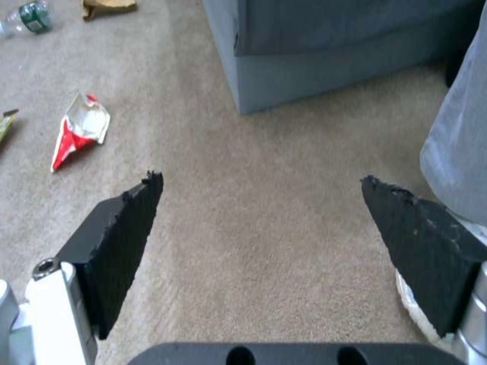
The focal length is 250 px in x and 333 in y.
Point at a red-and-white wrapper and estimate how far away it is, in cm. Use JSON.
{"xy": [81, 129], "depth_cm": 53.3}
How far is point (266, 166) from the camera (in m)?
0.486
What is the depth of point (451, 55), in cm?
59.1
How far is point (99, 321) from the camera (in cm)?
7.2
